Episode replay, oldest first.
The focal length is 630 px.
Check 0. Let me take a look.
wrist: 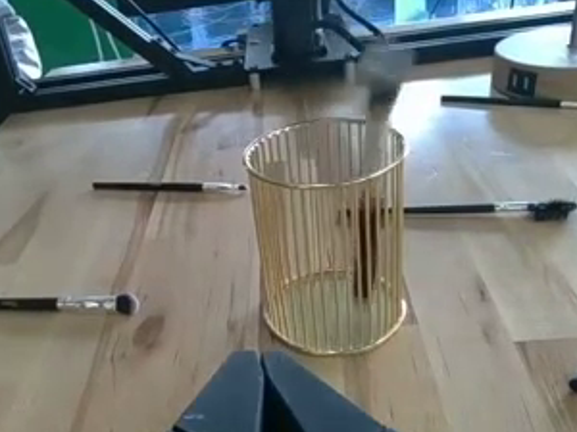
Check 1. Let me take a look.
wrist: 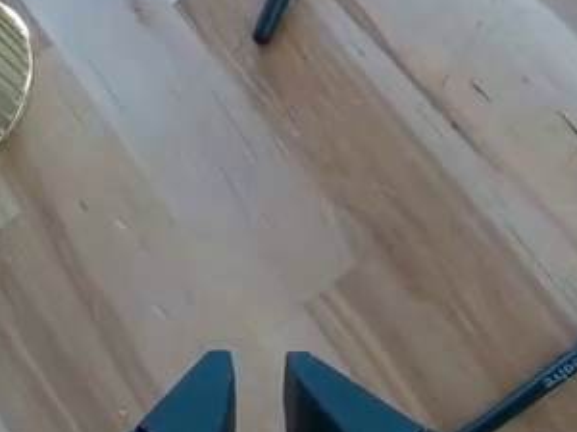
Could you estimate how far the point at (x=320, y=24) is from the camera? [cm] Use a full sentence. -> The point at (x=320, y=24) lies at roughly 22.2 cm from the camera.
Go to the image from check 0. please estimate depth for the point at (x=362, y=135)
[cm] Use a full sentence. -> The point at (x=362, y=135) has a depth from the camera of 31.6 cm.
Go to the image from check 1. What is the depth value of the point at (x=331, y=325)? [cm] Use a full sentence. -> The range from the camera to the point at (x=331, y=325) is 19.3 cm.
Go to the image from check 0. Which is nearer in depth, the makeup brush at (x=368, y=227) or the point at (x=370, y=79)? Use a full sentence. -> Of the makeup brush at (x=368, y=227) and the point at (x=370, y=79), nearest the camera position is the makeup brush at (x=368, y=227).
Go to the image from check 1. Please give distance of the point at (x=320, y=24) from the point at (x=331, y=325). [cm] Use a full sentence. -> In the real scene, the point at (x=320, y=24) and the point at (x=331, y=325) are separated by 10.3 cm, point to point.
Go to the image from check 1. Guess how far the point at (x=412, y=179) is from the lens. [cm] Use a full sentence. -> Seen from the camera, the point at (x=412, y=179) lies at a depth of 20.3 cm.
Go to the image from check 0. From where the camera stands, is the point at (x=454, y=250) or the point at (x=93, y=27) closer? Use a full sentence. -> Of the point at (x=454, y=250) and the point at (x=93, y=27), the shallower in depth is the point at (x=454, y=250).
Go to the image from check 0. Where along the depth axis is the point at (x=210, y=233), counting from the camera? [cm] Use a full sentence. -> The z-distance from the camera to the point at (x=210, y=233) is 45.5 cm.
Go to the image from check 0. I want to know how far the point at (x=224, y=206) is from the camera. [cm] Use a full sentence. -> The range from the camera to the point at (x=224, y=206) is 48.9 cm.
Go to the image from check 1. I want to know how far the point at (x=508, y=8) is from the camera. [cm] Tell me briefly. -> The point at (x=508, y=8) sits 21.5 cm from the camera.
